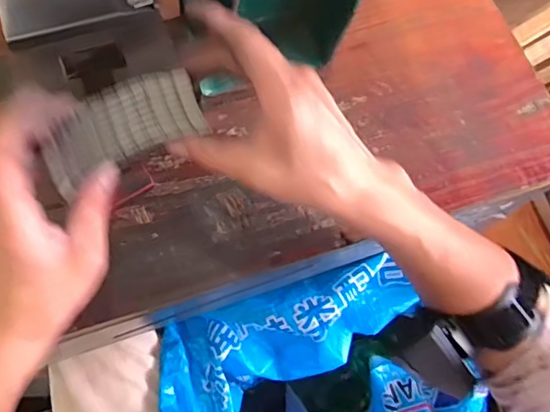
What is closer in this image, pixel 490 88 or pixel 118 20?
pixel 118 20

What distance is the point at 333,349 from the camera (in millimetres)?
524

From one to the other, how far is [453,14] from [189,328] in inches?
15.70

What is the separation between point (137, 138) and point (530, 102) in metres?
0.36

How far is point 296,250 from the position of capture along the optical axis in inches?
15.90

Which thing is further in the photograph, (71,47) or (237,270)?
(237,270)

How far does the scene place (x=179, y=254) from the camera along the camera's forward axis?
15.51 inches

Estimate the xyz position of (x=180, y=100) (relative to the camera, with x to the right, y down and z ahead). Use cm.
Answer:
(-5.3, -5.9, 28.4)

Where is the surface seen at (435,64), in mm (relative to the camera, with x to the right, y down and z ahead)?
(145, -129, 474)

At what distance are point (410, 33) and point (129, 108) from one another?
0.31m

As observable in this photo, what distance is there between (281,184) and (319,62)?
0.20m

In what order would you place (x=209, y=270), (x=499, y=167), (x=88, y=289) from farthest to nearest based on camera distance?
(x=499, y=167), (x=209, y=270), (x=88, y=289)

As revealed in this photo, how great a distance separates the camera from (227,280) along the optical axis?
39.6cm

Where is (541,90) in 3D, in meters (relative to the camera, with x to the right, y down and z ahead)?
(0.237, -0.103, 0.473)

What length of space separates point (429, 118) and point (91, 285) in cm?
31.6

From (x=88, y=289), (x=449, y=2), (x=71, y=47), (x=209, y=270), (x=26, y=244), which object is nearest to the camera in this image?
(x=26, y=244)

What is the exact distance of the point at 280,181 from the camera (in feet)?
0.92

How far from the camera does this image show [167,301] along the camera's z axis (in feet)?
1.27

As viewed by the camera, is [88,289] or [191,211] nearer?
[88,289]

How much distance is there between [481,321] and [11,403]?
0.28 m

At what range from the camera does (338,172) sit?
0.28 meters

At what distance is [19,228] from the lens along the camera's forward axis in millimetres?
247

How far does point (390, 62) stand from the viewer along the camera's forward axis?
472 mm
